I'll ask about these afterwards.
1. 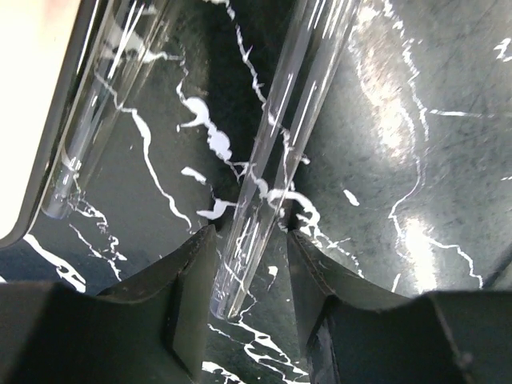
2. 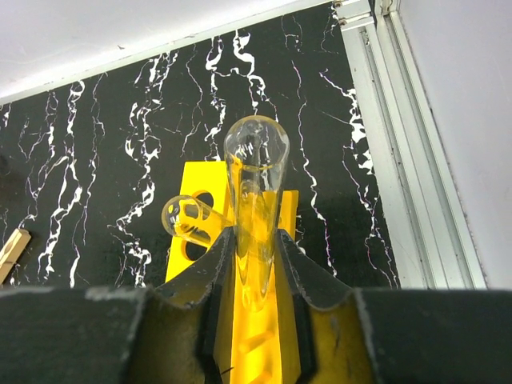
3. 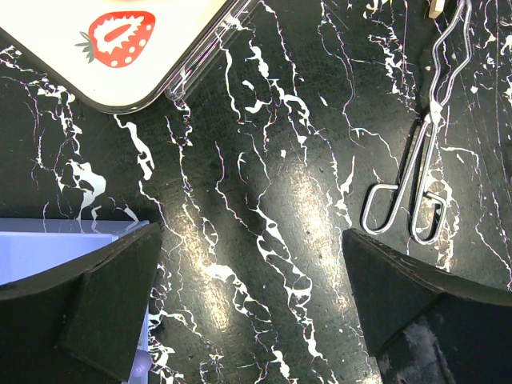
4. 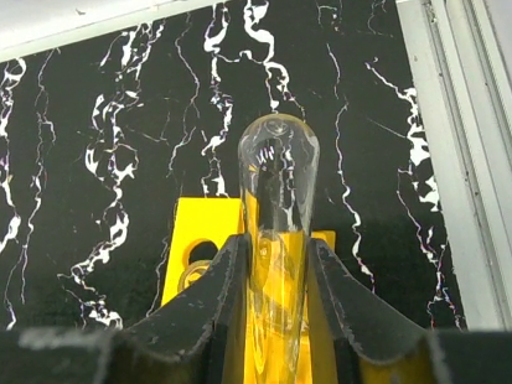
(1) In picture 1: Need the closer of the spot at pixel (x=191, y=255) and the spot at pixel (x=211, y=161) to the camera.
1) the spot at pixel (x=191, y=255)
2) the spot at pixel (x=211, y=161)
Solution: 1) the spot at pixel (x=191, y=255)
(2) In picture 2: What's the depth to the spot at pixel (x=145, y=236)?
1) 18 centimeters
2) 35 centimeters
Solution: 2) 35 centimeters
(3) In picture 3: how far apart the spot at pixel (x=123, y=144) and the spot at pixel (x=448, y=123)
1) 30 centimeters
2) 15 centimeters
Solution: 1) 30 centimeters
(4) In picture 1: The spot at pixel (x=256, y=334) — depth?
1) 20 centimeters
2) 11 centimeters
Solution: 1) 20 centimeters
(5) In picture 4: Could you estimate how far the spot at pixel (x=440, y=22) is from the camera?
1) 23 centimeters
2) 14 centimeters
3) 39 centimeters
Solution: 3) 39 centimeters
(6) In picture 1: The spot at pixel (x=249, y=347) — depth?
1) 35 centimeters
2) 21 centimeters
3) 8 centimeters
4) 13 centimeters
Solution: 2) 21 centimeters
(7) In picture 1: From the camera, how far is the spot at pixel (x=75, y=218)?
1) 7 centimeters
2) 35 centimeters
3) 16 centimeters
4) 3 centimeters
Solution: 3) 16 centimeters
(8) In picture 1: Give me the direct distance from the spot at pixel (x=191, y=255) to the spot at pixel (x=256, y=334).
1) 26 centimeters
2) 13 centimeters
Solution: 2) 13 centimeters
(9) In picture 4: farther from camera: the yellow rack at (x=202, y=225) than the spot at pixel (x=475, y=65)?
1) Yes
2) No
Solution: 2) No
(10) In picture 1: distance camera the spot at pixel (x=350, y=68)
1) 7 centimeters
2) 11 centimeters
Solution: 2) 11 centimeters
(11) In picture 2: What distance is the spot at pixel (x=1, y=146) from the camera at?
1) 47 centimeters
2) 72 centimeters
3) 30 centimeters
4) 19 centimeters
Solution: 1) 47 centimeters
